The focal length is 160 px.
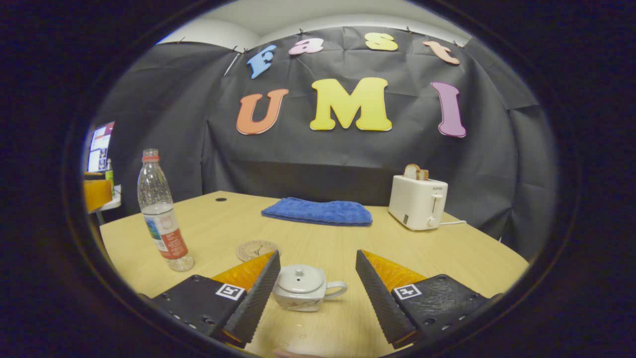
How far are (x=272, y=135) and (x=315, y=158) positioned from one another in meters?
0.285

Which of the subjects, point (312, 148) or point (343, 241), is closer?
point (343, 241)

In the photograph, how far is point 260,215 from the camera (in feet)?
1.775

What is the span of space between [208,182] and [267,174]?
50.2cm

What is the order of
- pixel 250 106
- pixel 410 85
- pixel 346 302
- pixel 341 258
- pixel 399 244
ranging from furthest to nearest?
pixel 250 106 → pixel 410 85 → pixel 399 244 → pixel 341 258 → pixel 346 302

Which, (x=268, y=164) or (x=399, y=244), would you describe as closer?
(x=399, y=244)

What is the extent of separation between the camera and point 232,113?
0.857m

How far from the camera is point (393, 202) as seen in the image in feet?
1.923

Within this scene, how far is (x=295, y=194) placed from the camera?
845 millimetres

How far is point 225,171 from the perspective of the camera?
966mm

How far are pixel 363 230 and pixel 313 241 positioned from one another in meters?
0.161

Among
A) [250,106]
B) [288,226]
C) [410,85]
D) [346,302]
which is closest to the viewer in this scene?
[346,302]

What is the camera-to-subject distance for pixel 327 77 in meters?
0.661

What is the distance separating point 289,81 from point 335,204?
2.699 ft

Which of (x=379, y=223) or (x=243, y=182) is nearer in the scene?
(x=379, y=223)

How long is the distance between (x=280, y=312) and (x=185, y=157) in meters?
1.161

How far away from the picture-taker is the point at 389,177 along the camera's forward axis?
0.673m

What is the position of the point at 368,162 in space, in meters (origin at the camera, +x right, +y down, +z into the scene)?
(0.230, -0.157, 0.686)

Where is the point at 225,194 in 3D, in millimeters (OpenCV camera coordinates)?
(-524, 0, 844)

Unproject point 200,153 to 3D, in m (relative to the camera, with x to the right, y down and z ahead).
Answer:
(-0.816, -0.327, 0.917)

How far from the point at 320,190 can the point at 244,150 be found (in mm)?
528

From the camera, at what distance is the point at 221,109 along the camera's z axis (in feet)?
2.845

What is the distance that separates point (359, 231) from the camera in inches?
17.34
